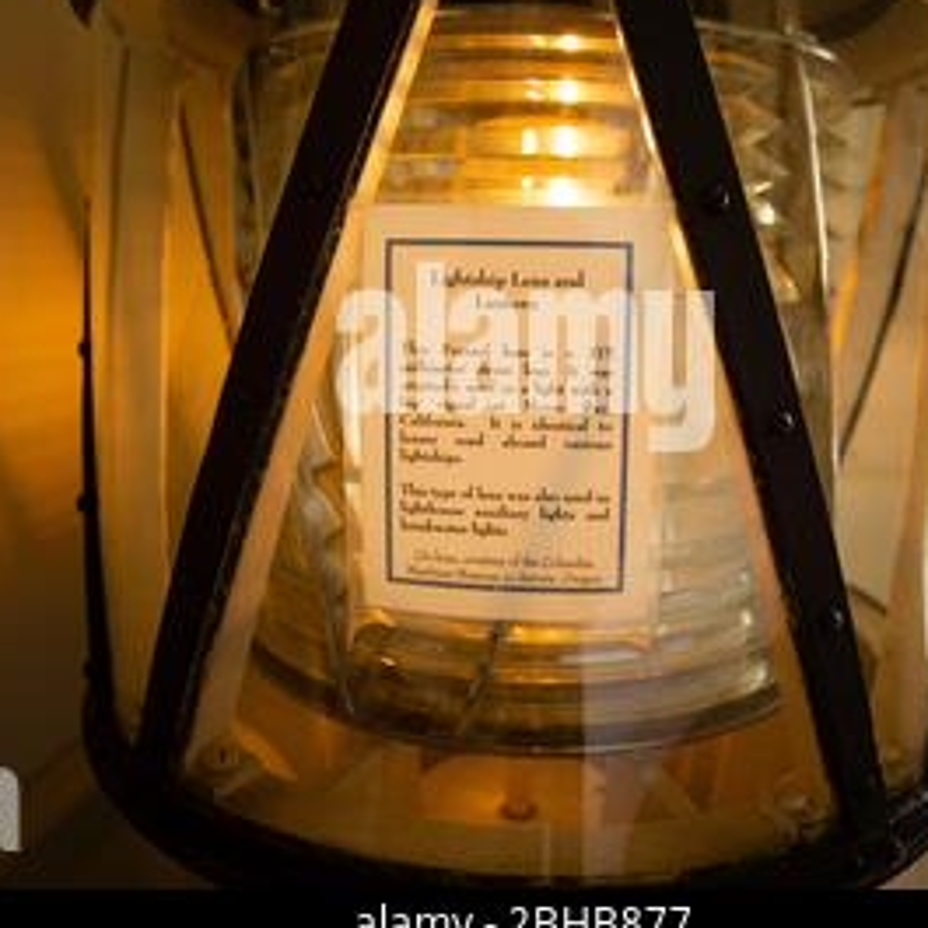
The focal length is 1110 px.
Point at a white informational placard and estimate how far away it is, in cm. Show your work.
Position in the image: (509, 414)
Edge pixels: (509, 211), (509, 621)
Size in pixels = 621 - 211 = 410 px
Physical size ≈ 21.7 cm
Distance from the camera = focal length · physical size / size in pixels = 1110 · 21.7 / 410 = 58.7 cm
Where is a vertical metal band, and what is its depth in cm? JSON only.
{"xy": [744, 341], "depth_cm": 55.0}
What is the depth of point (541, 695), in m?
0.678
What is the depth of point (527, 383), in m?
0.585
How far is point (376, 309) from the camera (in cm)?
59.1
